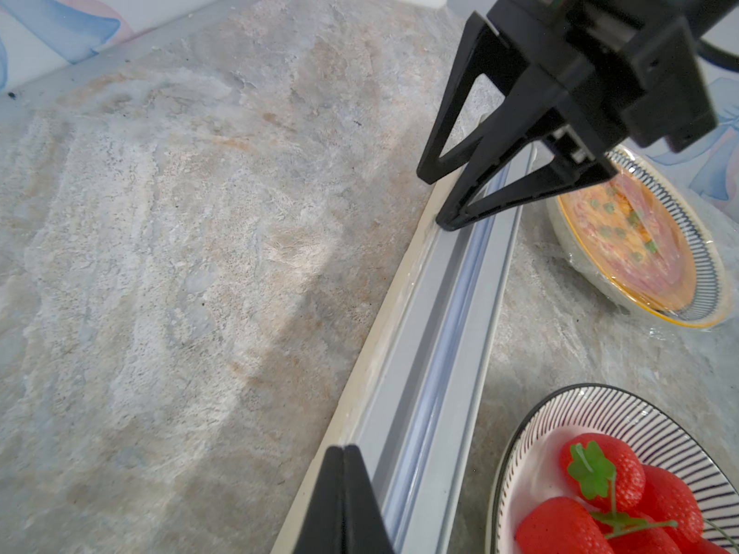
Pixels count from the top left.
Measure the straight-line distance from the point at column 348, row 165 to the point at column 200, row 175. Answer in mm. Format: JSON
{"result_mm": 117}

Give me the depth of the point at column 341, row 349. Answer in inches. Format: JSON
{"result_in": 7.8}

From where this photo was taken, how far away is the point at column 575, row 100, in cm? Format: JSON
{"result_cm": 12.3}

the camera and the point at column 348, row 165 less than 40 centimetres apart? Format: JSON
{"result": true}

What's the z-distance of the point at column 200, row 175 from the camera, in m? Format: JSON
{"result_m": 0.210}

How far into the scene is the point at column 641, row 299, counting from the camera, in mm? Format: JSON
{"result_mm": 285}

